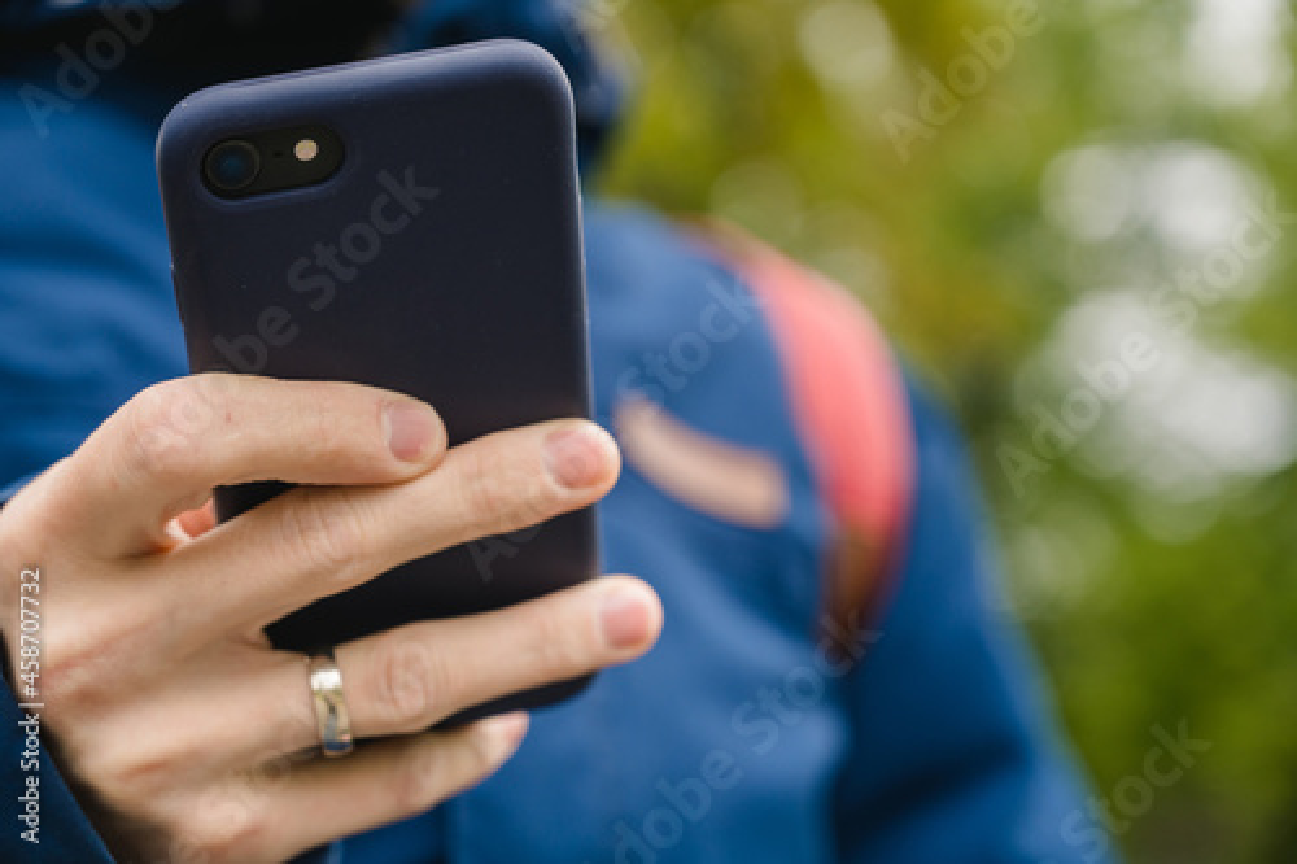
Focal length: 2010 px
The depth of the phone case at <403, 286> is 39.9 cm.
Judging by eye, the silver ring at <330, 704> is 39.6 cm from the camera.
The camera sees point <618, 323> at a depth of 56.0 cm.
Relative to the camera, point <699, 377> sits at a depth of 57.5 cm.
From the lens, point <1, 201> is about 44.2 cm away.
